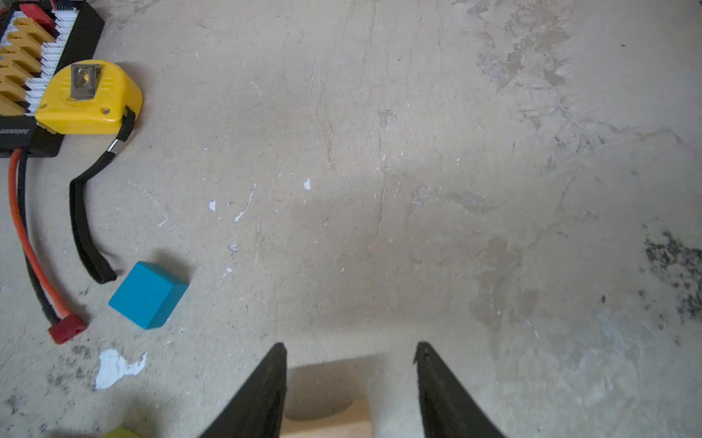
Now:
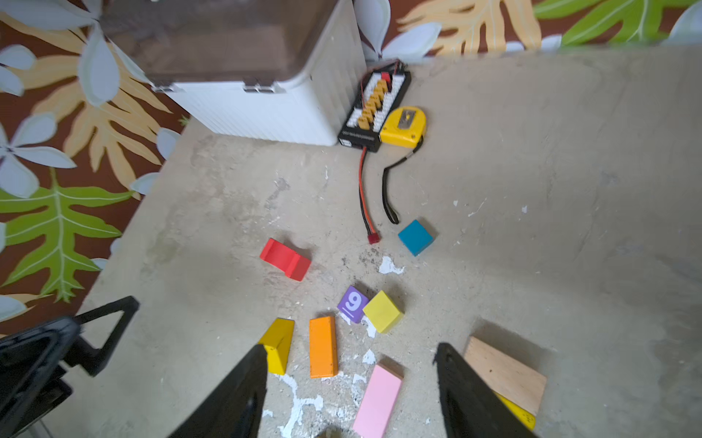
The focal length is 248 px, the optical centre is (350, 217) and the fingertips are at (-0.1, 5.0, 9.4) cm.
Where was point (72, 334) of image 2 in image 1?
out of view
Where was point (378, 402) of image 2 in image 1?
out of view
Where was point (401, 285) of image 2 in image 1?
[146, 394]
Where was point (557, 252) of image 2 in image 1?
[357, 231]
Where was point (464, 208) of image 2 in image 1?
[227, 210]
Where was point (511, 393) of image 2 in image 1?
out of view
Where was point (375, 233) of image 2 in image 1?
[72, 315]
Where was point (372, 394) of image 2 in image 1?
out of view
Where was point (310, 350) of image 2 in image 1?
out of view
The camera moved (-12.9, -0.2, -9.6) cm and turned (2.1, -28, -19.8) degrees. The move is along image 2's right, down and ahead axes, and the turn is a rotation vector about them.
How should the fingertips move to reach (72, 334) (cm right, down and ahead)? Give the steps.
Match in image 1: out of view, so can't triangulate
Estimated depth ≈ 18.7 cm
Right of the camera ≈ -21.1 cm
Down from the camera ≈ 8.3 cm
Offset = (right, down, depth) - fingertips = (-21.1, 8.3, 18.7) - (-0.1, 5.0, 9.4) = (-21.0, 3.3, 9.3) cm
Would the fingertips close on that exact spot? no
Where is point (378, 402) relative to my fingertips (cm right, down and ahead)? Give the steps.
Match in image 1: out of view, so can't triangulate
Estimated depth ≈ 24.4 cm
Right of the camera ≈ 2.8 cm
Down from the camera ≈ 17.1 cm
Offset = (right, down, depth) - fingertips = (2.8, 17.1, 24.4) - (-0.1, 5.0, 9.4) = (2.9, 12.1, 15.0) cm
Would the fingertips close on that exact spot? no
